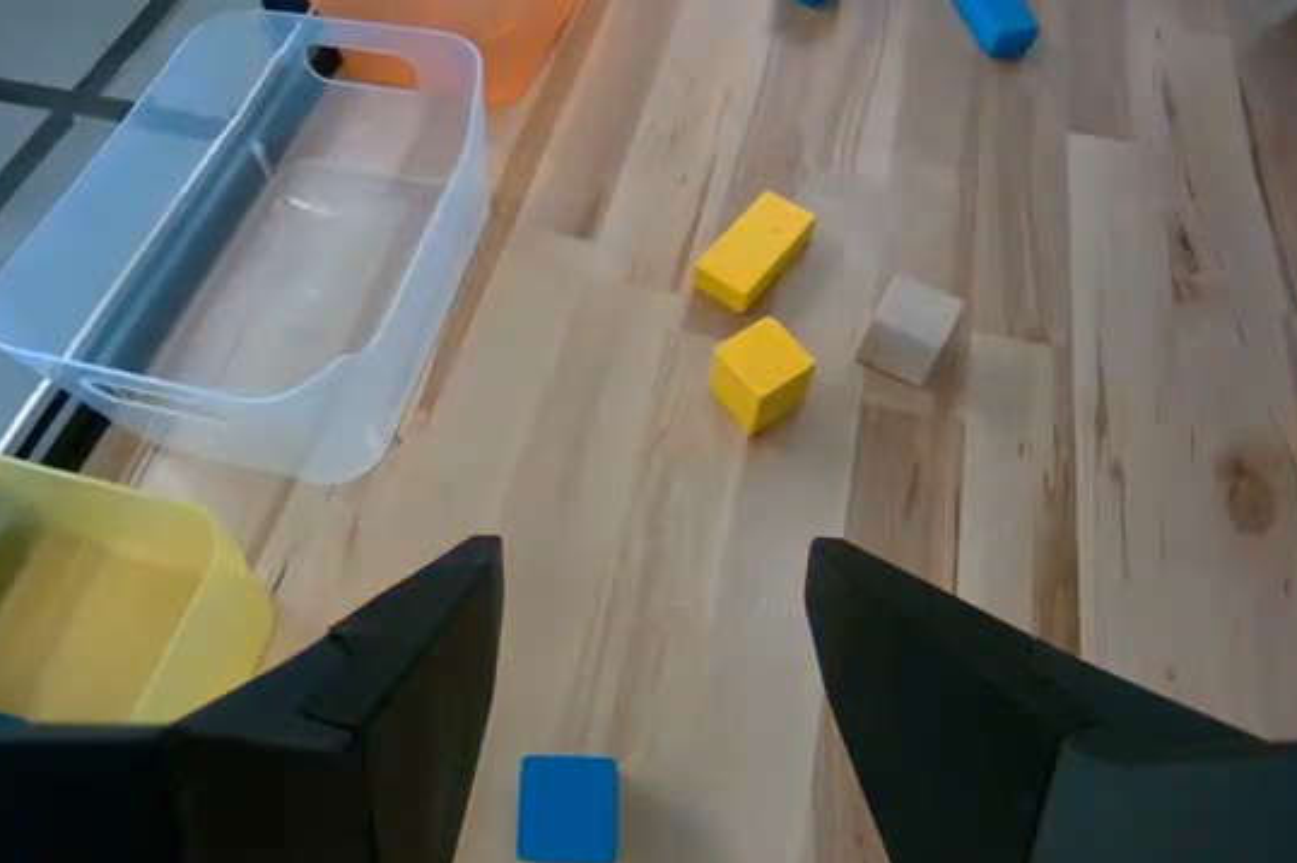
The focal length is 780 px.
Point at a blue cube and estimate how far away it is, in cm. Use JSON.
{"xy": [567, 803], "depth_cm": 23.8}
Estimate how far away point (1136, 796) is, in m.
0.05
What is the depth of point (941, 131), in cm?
41.6
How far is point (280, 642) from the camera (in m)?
0.29
